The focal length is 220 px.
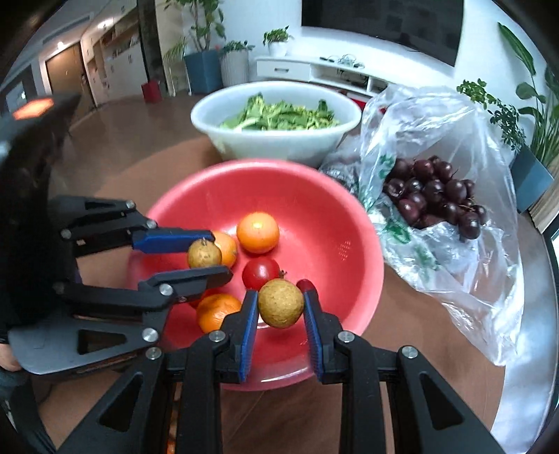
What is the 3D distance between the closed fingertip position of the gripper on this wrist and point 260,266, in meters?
0.048

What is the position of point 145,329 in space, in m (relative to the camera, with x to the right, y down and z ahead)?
(-0.062, 0.040, 0.079)

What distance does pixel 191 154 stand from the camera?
315 mm

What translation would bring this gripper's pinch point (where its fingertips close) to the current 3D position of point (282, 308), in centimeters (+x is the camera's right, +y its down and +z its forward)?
(0.0, -0.3, -2.2)

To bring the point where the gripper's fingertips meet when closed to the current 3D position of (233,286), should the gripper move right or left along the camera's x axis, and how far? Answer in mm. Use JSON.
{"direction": "left", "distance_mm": 43}

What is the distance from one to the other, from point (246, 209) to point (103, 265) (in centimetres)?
19.4

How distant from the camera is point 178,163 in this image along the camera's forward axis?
11.87 inches

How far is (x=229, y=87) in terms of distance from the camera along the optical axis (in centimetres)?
170.5

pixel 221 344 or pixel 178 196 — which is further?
pixel 178 196

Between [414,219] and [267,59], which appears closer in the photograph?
[414,219]

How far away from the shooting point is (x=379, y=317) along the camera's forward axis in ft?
0.567

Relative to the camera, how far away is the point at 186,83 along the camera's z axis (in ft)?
6.370

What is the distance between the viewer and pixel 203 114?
0.814 ft

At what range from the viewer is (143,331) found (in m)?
0.078

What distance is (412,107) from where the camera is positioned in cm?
16.1

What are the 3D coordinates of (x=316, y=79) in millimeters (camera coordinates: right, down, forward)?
(307, -1399, 1422)

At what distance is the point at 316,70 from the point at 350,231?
6.275ft

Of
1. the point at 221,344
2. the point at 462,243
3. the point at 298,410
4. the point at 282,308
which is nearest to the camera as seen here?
the point at 221,344

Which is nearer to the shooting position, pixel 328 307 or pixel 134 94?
pixel 328 307

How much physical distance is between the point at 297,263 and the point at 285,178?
0.082m

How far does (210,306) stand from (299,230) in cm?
11.3

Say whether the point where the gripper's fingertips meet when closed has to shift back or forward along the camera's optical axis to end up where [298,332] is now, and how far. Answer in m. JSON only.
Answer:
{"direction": "forward", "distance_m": 0.023}

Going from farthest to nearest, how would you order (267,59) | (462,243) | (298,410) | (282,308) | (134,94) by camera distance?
1. (134,94)
2. (267,59)
3. (462,243)
4. (298,410)
5. (282,308)

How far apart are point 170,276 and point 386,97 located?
0.259 metres

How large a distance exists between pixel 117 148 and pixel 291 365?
2.086 metres

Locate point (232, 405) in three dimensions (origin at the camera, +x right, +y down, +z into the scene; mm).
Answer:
(-38, 129, 130)

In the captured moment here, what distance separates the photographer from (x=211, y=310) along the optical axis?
0.144 m
